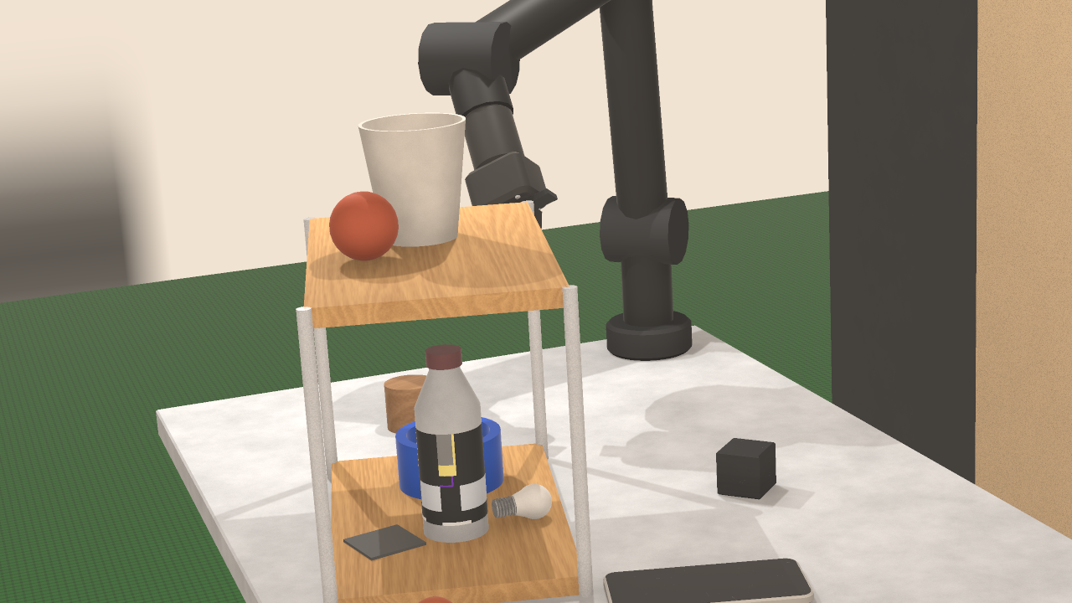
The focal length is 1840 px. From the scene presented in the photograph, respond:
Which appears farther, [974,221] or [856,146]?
[856,146]

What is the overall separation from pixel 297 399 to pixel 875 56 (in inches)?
59.14

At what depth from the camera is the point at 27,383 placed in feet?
16.524

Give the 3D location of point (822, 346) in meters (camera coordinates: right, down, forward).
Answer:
(0.770, 0.121, 4.957)

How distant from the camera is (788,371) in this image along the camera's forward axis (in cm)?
475.8

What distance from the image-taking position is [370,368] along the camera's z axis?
499.8cm

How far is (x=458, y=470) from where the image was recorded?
152.1cm

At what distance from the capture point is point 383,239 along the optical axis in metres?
1.491

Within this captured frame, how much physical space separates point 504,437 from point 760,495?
0.309 m

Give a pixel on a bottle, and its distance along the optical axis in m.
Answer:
(450, 450), 1.516 m

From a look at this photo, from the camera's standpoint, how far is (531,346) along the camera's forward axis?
1.736m

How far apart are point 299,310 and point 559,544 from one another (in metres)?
0.312

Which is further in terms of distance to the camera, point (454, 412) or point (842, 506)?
point (842, 506)

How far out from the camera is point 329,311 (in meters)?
1.380

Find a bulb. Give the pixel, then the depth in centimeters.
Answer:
[524, 503], 156.2 centimeters

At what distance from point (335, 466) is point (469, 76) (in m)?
0.409

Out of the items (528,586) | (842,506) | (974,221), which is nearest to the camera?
(528,586)

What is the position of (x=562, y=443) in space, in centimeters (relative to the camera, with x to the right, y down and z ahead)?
(2.6, 13.9, 180.8)

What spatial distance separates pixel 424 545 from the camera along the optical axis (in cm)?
153.4
